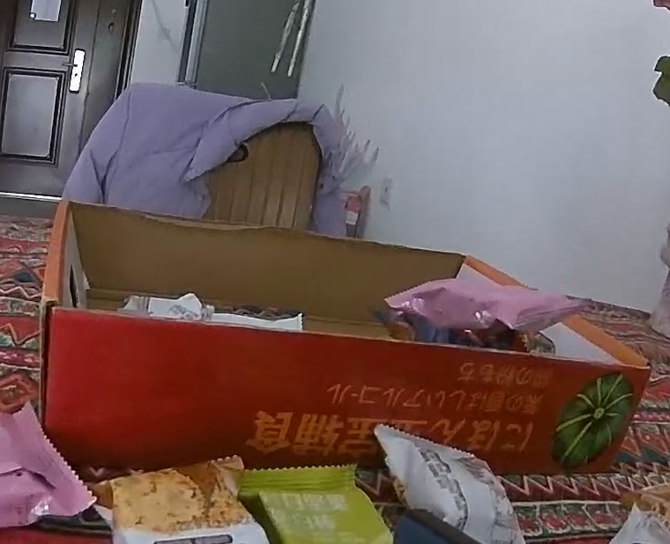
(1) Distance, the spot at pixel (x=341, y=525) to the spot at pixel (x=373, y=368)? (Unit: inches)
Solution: 2.9 inches
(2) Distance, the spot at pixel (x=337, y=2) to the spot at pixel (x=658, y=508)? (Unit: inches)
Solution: 109.0 inches
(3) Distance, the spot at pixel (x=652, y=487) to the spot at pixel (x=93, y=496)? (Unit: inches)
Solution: 12.2 inches
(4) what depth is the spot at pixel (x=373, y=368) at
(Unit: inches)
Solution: 11.0 inches
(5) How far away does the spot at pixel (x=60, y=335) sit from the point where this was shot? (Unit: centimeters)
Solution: 22.9 centimeters
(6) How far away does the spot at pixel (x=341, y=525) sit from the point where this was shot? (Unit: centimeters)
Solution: 22.5 centimeters
